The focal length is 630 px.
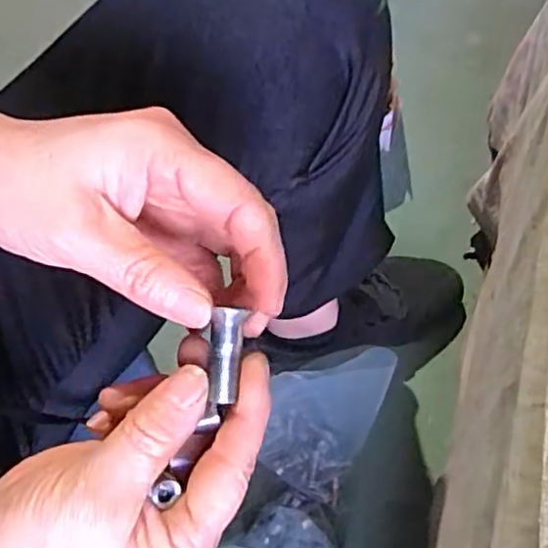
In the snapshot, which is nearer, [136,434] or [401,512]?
[136,434]

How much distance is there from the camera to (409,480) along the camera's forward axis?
2.183 feet

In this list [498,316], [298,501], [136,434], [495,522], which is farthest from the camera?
[298,501]

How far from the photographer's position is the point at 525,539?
1.119 feet

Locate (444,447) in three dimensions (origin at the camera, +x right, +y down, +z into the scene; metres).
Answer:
(0.173, 0.177, 0.623)

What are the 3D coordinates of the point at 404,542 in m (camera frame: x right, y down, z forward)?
(0.137, 0.283, 0.645)

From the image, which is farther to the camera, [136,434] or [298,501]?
[298,501]

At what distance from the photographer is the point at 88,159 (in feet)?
0.715

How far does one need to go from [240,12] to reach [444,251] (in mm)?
507

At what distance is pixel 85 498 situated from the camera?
0.210 m

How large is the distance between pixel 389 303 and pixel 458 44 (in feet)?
1.248

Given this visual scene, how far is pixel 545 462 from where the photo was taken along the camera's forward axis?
331 millimetres

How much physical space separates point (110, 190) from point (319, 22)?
6.06 inches

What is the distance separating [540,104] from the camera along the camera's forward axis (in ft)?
1.648

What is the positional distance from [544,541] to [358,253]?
0.275 metres

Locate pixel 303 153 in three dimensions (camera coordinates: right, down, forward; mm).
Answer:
(17, -66, 349)

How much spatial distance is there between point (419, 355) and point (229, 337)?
1.582ft

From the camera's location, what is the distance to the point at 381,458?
2.234 ft

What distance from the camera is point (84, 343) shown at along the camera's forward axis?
0.407 metres

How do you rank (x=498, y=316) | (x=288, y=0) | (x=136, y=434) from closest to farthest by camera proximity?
(x=136, y=434) → (x=288, y=0) → (x=498, y=316)

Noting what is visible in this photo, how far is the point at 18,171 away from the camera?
0.216 m

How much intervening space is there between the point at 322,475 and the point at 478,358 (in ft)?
0.653

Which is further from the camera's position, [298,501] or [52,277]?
[298,501]
